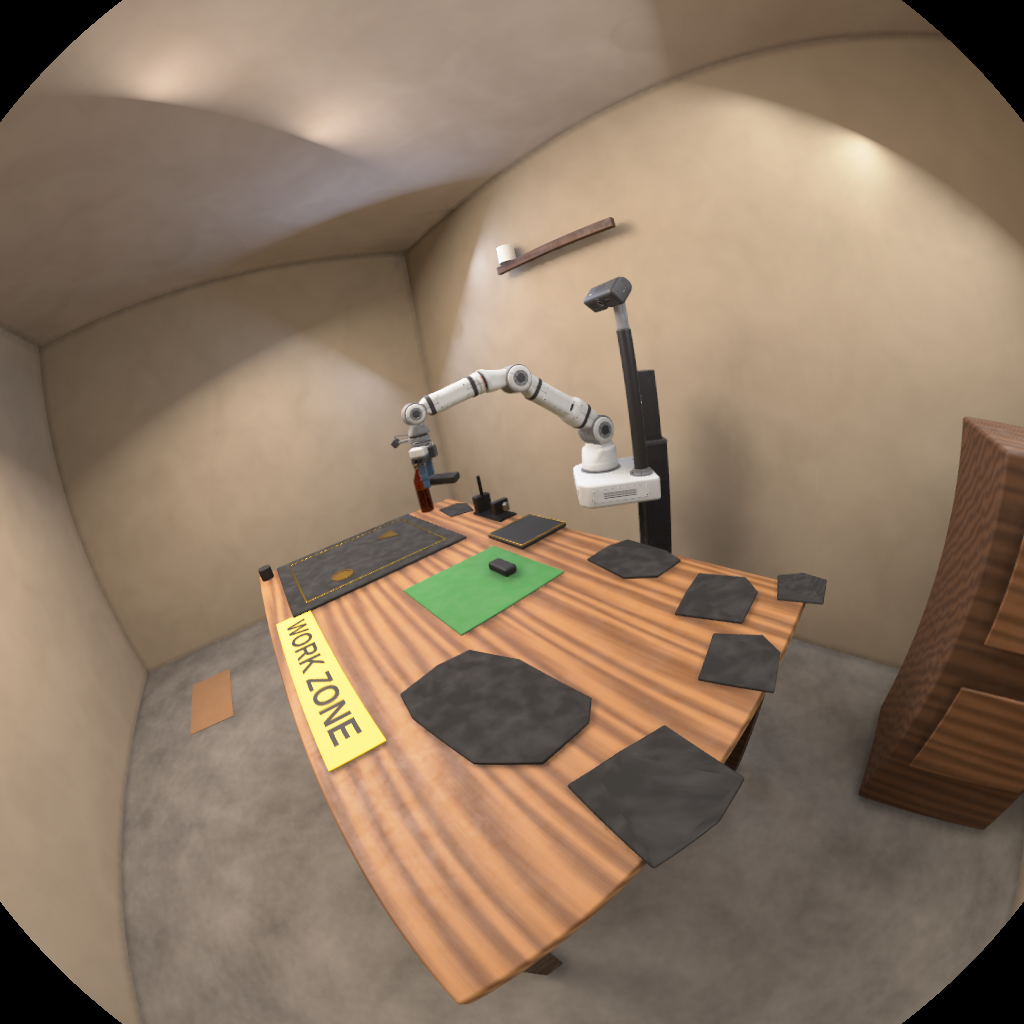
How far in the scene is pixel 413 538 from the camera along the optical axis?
5.033 ft

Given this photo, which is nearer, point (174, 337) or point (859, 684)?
point (859, 684)

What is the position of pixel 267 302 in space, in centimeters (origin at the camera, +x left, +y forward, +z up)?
(183.5, 221.1, 157.3)

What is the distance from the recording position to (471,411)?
2.878 metres

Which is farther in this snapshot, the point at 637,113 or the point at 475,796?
the point at 637,113

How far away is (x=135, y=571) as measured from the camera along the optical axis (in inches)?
73.11

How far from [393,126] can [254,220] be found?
40.28 inches

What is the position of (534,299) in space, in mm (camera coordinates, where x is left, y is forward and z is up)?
(-129, 1997, 1220)

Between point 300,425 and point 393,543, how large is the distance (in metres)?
1.733

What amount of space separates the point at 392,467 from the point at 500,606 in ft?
8.035

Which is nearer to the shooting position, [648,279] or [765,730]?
[765,730]

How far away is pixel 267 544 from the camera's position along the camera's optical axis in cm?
255.0

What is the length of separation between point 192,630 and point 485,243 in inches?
138.10

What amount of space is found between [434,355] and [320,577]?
228.1 centimetres

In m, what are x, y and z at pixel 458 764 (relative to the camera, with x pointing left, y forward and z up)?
(0.089, 0.545, -0.418)

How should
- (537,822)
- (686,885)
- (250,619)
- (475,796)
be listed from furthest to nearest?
(250,619) → (686,885) → (475,796) → (537,822)

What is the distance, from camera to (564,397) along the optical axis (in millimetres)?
1348

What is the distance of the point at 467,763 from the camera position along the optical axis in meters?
0.545

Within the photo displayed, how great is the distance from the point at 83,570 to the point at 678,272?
155.50 inches

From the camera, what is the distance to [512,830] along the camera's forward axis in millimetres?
417

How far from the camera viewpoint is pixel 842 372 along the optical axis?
983 mm

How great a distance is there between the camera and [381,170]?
1428 millimetres

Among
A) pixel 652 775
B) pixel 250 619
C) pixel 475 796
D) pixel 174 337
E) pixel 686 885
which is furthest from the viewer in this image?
pixel 250 619
